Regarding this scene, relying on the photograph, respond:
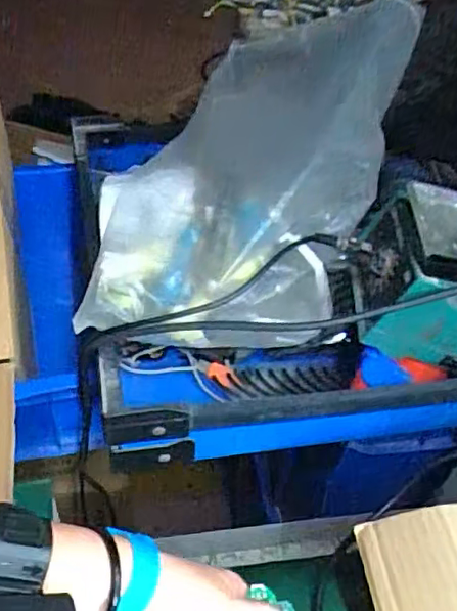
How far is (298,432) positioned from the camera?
0.515m

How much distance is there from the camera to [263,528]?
648 millimetres

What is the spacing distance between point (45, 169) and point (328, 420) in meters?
0.503

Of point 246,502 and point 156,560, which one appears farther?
point 246,502

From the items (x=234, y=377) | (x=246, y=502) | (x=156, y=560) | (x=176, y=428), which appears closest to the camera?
(x=156, y=560)

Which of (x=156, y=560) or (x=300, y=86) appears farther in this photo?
(x=300, y=86)

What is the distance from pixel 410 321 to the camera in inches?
19.95

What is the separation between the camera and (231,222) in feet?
1.770

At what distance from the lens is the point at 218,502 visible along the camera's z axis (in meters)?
0.679

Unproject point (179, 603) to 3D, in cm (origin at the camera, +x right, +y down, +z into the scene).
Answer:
(-3.1, 18.7, 36.6)

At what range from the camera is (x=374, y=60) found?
56.2 cm

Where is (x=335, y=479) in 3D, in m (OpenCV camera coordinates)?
(0.117, 0.190, 0.658)

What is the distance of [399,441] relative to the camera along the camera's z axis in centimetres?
63.6

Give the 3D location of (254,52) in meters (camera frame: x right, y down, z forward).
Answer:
(0.024, -0.248, 0.631)

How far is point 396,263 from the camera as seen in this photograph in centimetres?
52.0

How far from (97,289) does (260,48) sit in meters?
0.304

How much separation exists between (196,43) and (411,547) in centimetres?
71.6

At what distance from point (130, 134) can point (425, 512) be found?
536 millimetres

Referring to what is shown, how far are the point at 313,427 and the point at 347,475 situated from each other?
0.570 ft

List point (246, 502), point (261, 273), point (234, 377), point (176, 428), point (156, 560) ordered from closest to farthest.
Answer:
point (156, 560) < point (176, 428) < point (261, 273) < point (234, 377) < point (246, 502)

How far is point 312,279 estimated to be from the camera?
0.537 metres

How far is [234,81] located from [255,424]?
36.3 centimetres

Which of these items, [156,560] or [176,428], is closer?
[156,560]
